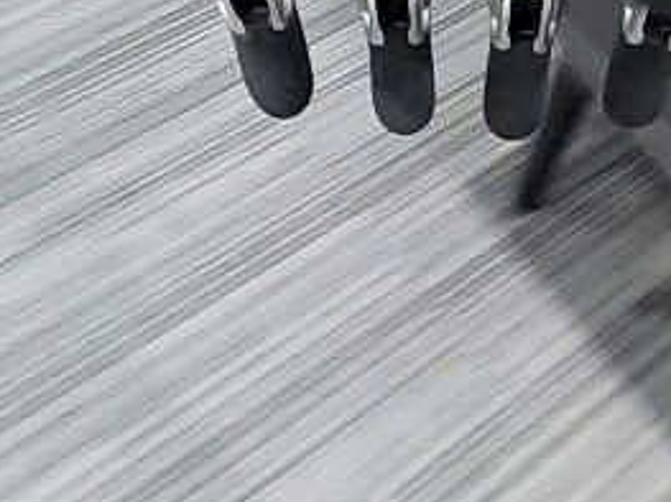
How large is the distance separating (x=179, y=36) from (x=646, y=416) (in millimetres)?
541

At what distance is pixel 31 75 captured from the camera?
777 millimetres

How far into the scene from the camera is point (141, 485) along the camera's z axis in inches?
24.00

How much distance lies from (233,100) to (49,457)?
1.090 ft

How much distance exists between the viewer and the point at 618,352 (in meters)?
0.621

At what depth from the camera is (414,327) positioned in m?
0.645

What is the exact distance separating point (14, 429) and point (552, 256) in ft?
1.421

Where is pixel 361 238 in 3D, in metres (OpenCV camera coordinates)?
(0.021, -0.010, 0.684)

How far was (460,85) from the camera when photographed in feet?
2.442

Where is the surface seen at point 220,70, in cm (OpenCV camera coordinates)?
(-10.1, -16.4, 76.8)

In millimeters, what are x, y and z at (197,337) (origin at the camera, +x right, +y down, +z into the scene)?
(-106, 70, 656)

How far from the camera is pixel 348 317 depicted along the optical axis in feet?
2.143

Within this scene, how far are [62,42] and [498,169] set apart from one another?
409 millimetres

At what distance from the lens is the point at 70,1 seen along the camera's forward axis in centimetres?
81.0

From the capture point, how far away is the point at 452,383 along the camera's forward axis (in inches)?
24.47

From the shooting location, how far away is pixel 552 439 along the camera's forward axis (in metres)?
0.595

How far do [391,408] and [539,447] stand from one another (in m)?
0.119

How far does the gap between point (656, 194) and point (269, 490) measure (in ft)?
1.363
